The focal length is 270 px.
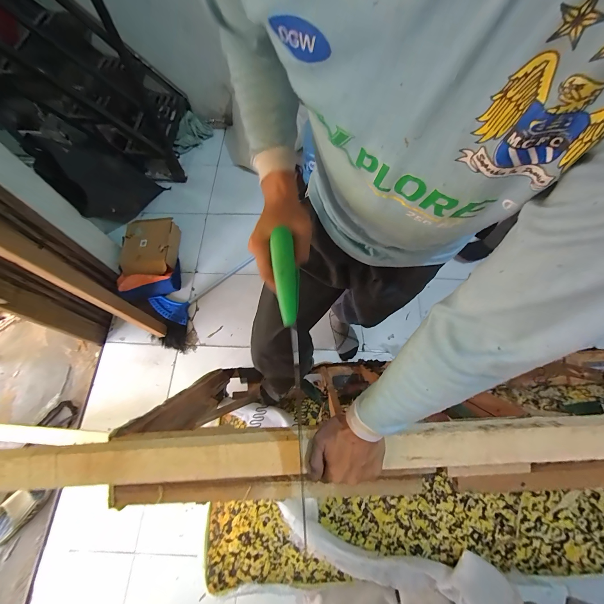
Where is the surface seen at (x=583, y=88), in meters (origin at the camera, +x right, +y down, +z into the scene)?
(0.131, -0.099, 0.124)

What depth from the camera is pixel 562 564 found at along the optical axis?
0.819 metres

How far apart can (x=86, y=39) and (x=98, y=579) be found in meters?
2.483

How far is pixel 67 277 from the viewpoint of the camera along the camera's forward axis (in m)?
1.048

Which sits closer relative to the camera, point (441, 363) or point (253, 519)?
point (441, 363)

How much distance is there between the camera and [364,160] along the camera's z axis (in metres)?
0.259

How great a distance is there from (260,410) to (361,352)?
21.03 inches

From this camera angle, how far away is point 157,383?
1.155 m

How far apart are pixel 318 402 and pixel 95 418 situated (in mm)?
918

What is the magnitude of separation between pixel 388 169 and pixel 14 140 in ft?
7.288

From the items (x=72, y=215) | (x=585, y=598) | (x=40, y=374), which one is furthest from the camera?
(x=72, y=215)

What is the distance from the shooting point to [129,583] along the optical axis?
0.916 metres

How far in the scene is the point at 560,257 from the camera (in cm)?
17.6

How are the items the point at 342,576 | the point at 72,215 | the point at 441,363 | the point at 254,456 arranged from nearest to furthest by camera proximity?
the point at 441,363 → the point at 254,456 → the point at 342,576 → the point at 72,215

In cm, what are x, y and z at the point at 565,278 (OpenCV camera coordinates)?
(17.6, -1.6, 17.8)

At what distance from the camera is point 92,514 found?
94.5cm

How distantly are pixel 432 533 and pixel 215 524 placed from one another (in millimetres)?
704

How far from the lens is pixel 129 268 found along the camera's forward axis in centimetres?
126.5

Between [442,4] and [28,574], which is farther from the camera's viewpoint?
[28,574]

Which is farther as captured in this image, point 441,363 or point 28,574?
point 28,574

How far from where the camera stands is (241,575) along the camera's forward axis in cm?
82.4

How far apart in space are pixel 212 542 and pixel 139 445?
67.0 cm

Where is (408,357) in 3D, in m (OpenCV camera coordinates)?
(0.131, 0.069, 0.329)
